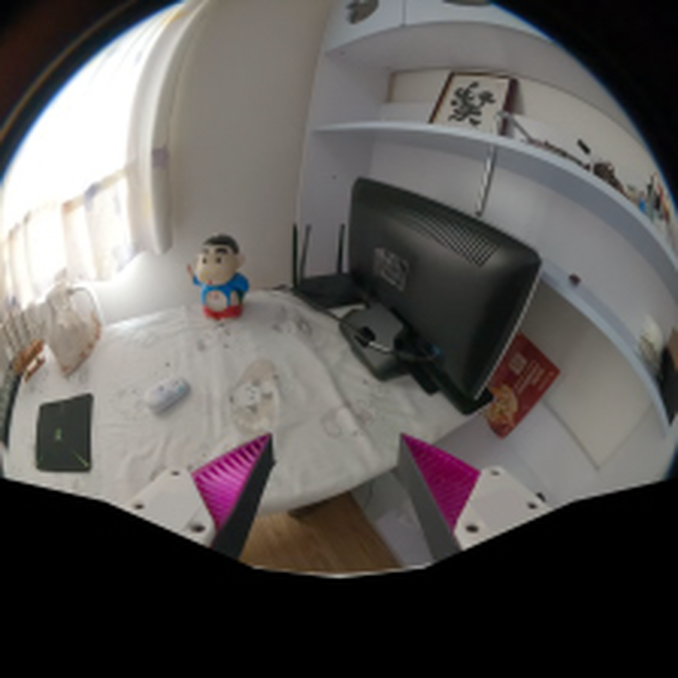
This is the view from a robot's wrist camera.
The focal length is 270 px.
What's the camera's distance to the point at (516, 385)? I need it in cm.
64.0 centimetres

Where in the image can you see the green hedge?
not found

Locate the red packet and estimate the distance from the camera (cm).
(522, 379), 61.9 centimetres

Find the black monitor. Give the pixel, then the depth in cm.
(440, 279), 43.8 centimetres

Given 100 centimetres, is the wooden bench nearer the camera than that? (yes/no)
can't see any wooden bench

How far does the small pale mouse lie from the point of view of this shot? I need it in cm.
43.9 centimetres

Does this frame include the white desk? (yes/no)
yes

